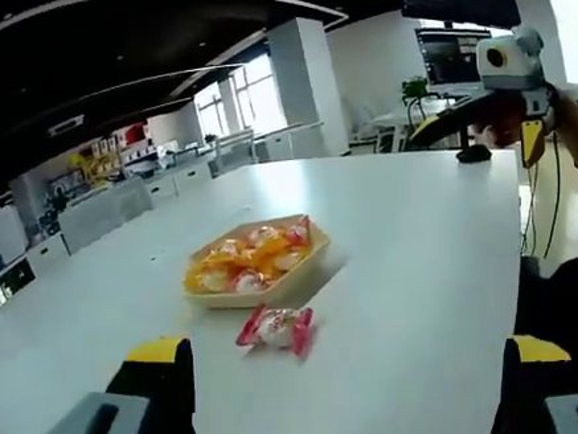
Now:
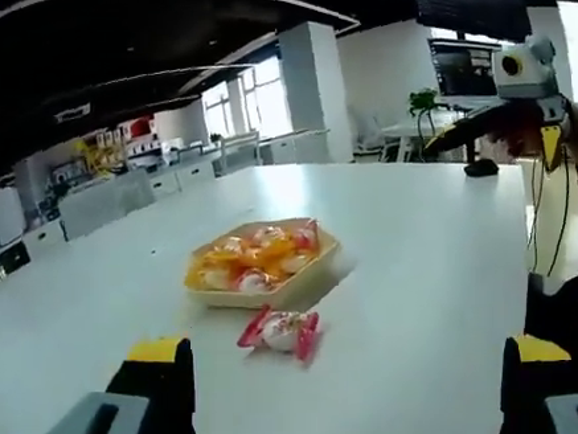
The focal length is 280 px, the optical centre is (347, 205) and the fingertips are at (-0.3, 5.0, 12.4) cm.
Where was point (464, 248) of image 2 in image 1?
[457, 236]
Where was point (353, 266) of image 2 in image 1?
[345, 261]
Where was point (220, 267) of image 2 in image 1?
[217, 270]
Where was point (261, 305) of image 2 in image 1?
[257, 304]
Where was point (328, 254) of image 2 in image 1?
[320, 250]
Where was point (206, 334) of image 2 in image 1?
[206, 335]
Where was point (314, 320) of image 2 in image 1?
[307, 316]
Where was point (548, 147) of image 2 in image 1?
[527, 143]
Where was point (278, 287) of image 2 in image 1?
[272, 285]
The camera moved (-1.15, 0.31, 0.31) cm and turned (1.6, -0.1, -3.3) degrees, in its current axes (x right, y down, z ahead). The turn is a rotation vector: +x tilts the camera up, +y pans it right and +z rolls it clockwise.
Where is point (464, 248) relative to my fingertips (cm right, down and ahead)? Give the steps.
Match in image 1: (457, 236)
Lens distortion: small
Without the rotation = (457, 236) rotated by (-1.6, 0.1, 3.3) degrees = (456, 250)
Shift in x = 456 - 464 = -8 px, too small to triangulate
Depth by eye: about 33.7 cm
Right of the camera: about 15.2 cm
Down from the camera: about 5.5 cm
From the fingertips = (right, down, depth) - fingertips = (15.2, 5.5, 33.7) - (-0.3, 5.0, 12.4) = (15.5, 0.5, 21.3) cm
Would the fingertips close on that exact spot? no
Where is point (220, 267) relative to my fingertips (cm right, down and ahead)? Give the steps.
Match in image 1: (217, 270)
Lens distortion: too large to triangulate
Depth by eye: about 31.1 cm
Right of the camera: about -15.6 cm
Down from the camera: about 7.6 cm
From the fingertips = (right, down, depth) - fingertips = (-15.6, 7.6, 31.1) - (-0.3, 5.0, 12.4) = (-15.3, 2.6, 18.7) cm
Would the fingertips close on that exact spot? no
